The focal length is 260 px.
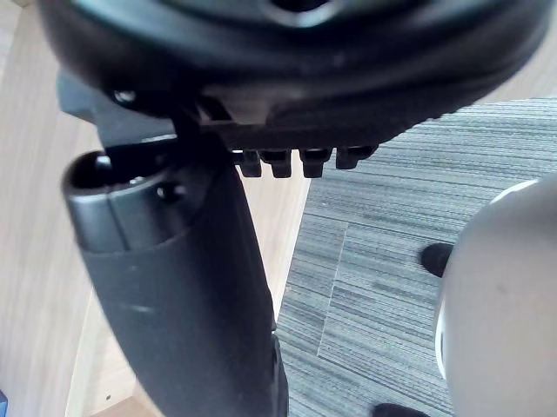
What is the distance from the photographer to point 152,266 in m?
0.054

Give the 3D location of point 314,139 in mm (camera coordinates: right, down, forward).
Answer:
(9, -20, 74)

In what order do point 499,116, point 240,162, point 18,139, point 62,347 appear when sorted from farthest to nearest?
point 499,116 → point 18,139 → point 62,347 → point 240,162

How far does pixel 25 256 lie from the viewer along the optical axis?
28.4 centimetres

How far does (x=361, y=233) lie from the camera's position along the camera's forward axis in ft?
1.968

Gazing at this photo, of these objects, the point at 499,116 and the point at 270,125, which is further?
the point at 499,116

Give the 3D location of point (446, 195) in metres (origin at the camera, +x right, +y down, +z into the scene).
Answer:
(0.332, -0.032, 0.540)

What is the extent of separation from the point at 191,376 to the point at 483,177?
2.048ft

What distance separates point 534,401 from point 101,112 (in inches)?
7.77

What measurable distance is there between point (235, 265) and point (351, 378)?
63.4 cm

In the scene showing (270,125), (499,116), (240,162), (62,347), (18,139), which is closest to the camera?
(270,125)

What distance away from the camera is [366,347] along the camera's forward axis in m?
0.565

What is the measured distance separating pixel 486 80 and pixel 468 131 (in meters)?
0.609

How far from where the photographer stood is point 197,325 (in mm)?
61

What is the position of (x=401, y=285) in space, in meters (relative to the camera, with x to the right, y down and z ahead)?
(0.247, 0.156, 0.553)

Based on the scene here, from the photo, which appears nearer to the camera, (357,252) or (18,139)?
(18,139)

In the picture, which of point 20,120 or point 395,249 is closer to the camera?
point 20,120

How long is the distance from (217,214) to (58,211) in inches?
12.15

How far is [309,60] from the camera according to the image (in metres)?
0.044

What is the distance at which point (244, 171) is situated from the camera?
0.391 feet

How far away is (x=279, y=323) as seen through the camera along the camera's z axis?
2.144 feet

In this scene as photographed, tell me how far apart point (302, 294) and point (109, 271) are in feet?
2.033

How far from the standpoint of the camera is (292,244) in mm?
654
